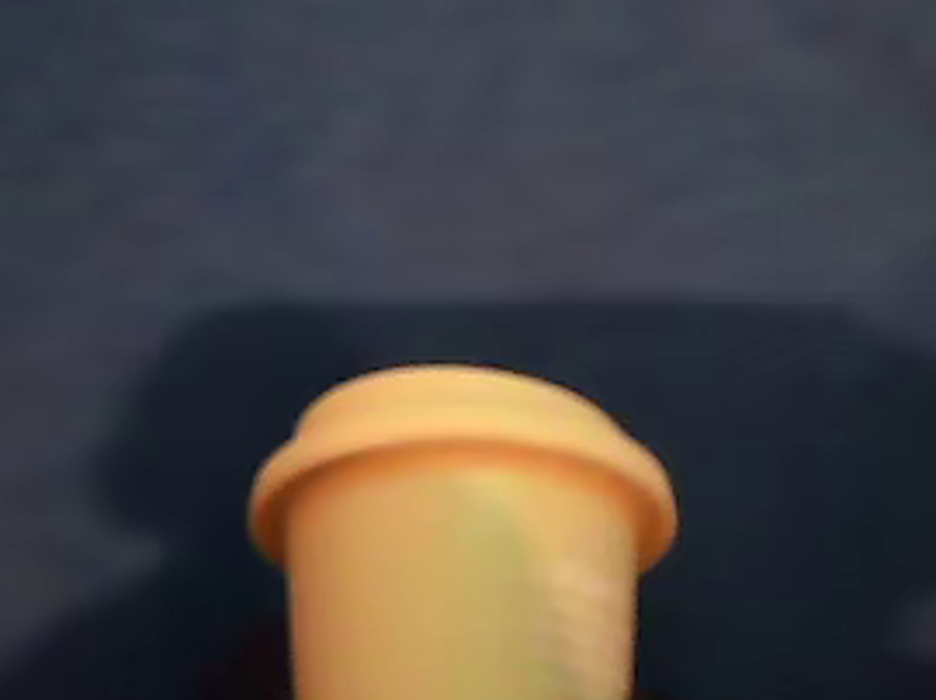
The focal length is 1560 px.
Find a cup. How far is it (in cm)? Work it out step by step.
Location: (462, 521)
Edge pixels: (296, 672), (632, 672)
Size in the image = 632 - 296 = 336 px
True size ≈ 2.6 cm
Distance from the camera = focal length × true size / size in the image = 1560 × 2.6 / 336 = 12.1 cm
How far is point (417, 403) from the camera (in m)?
0.12
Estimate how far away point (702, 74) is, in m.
0.21
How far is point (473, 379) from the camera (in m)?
0.12
